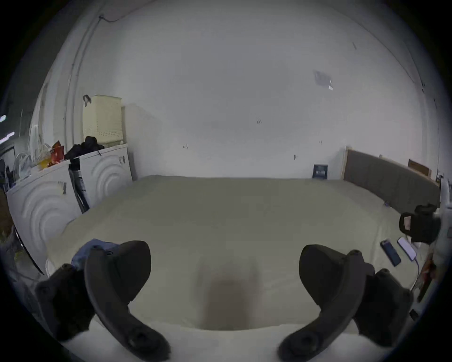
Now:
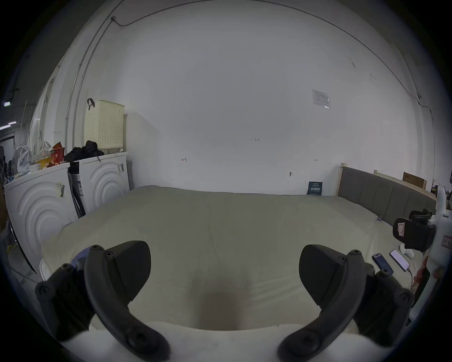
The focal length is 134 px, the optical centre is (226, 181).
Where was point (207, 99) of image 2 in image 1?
[205, 85]
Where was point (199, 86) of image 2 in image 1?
[196, 72]
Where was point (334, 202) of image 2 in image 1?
[340, 187]
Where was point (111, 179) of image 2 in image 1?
[113, 172]
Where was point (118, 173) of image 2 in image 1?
[119, 165]
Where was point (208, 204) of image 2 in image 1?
[211, 189]
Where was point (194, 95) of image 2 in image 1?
[192, 81]
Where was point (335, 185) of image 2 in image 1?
[340, 168]
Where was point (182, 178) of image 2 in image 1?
[184, 166]
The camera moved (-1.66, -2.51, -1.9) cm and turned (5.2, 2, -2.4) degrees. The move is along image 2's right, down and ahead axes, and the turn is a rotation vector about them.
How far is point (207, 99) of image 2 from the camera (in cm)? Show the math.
In image 1: (205, 85)
Lens distortion: too large to triangulate
Depth by eye ~ 104.2 cm
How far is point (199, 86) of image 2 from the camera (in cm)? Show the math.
In image 1: (196, 72)
Lens distortion: too large to triangulate
Depth by eye ~ 101.1 cm
